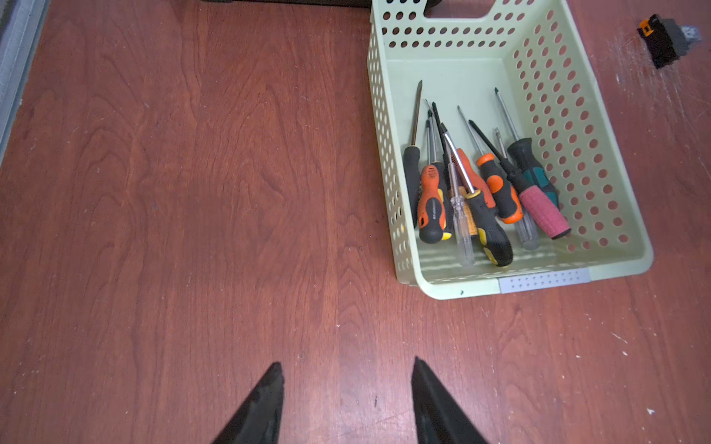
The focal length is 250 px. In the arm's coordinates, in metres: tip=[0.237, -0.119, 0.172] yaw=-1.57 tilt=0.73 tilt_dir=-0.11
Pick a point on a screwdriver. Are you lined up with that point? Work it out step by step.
Screwdriver: pixel (519, 150)
Spot straight below the gripper: (333, 327)
Gap right in the picture ≈ 0.216 m
Gap up in the picture ≈ 0.181 m
Picture right, in the arm's axes = (cos(yaw), sin(yaw)) = (cos(-1.57), sin(-1.57)) = (0.001, -1.000)
Picture up, in the arm's axes = (-sin(yaw), cos(yaw)) = (1.000, 0.001)
Move = gap right · picture right + gap up · picture up = 0.216 · (0.001, -1.000) + 0.181 · (1.000, 0.001) = (0.181, -0.216) m
Goal = tip + move = (0.237, -0.119) + (0.181, -0.216) = (0.418, -0.335) m
Length of the move = √(0.181² + (-0.216)²) = 0.282 m
Lined up (within 0.02 m)? 0.282 ≥ 0.02, so no
